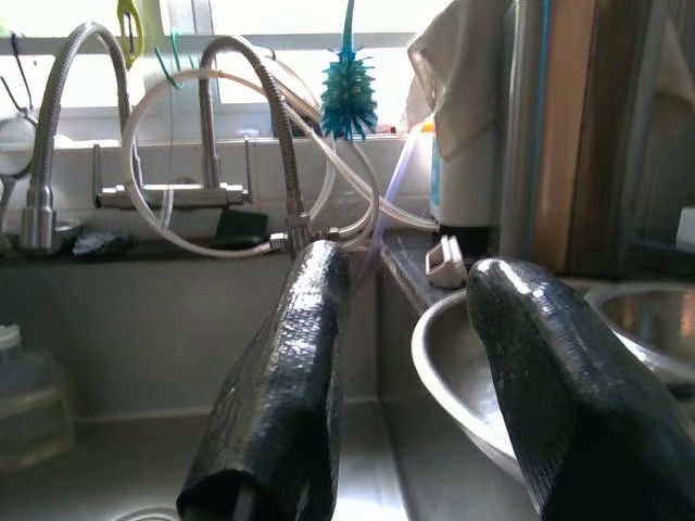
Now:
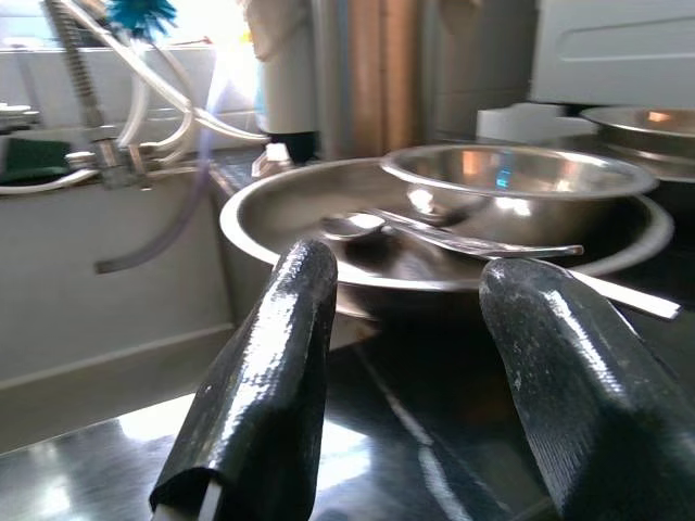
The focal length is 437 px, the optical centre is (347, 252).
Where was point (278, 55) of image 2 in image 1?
[462, 156]
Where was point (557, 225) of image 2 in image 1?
out of view
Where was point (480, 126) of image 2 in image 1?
[681, 228]
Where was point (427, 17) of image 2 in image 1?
[633, 131]
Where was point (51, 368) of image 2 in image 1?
hidden
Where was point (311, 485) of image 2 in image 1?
on the gripper
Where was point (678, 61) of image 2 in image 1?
out of view
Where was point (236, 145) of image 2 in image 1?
[407, 228]
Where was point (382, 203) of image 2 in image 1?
hidden
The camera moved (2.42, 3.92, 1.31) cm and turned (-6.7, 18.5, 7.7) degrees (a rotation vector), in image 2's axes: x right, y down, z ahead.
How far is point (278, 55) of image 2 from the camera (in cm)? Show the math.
Same point in image 1: (462, 156)
Lens distortion: small
With the camera's turn undone = (462, 156) rotated by (6.7, -18.5, -7.7) degrees = (303, 99)
Parallax in y = 99 - 55 = 44 px
Pixels from centre = 99 - 252 = -153 px
Depth = (focal length · move down - pixels from centre · move ahead) / parallax = (437 · 3.92 - (-153) · 1.31) / 44 = (1713.04 - (-200.43)) / 44 = 1913.47 / 44 = 43.5 cm
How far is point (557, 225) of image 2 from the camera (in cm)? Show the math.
Same point in image 1: out of view, so can't triangulate
Estimated depth ≈ 18.5 cm
